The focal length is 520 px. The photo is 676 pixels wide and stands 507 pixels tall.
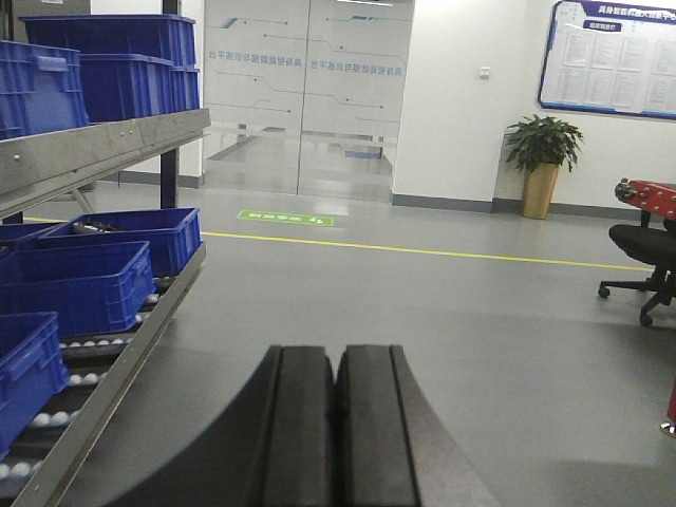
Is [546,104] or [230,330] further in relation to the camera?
[546,104]

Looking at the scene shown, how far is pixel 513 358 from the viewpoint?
2.206m

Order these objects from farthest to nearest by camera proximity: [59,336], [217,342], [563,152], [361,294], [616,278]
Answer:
[563,152]
[616,278]
[361,294]
[217,342]
[59,336]

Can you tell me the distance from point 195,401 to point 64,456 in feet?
2.585

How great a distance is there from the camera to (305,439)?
0.275 ft

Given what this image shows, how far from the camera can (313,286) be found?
110.95 inches

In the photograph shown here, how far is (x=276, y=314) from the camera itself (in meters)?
2.426

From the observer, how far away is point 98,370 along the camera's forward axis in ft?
3.991

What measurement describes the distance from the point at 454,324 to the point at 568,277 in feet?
4.115

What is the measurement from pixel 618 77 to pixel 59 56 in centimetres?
529.5

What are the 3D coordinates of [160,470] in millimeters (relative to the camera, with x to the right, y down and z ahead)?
(-26, 37, 81)

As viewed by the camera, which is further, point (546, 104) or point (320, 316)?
point (546, 104)

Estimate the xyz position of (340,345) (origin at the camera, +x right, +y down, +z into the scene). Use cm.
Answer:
(5.1, 48.6, 218.0)

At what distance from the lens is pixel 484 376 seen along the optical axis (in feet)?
6.695

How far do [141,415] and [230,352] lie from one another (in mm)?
484

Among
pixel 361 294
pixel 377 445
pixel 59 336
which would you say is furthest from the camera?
pixel 361 294

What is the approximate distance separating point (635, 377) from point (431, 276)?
4.031 feet

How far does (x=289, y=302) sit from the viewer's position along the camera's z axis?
2.580 m

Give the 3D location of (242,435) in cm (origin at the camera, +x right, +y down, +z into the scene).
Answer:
(-1.4, 3.4, 8.6)

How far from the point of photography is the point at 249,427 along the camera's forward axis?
0.088m

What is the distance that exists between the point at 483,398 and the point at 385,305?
32.55 inches

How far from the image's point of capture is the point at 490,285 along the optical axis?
306.4cm

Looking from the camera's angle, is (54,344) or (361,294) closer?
(54,344)
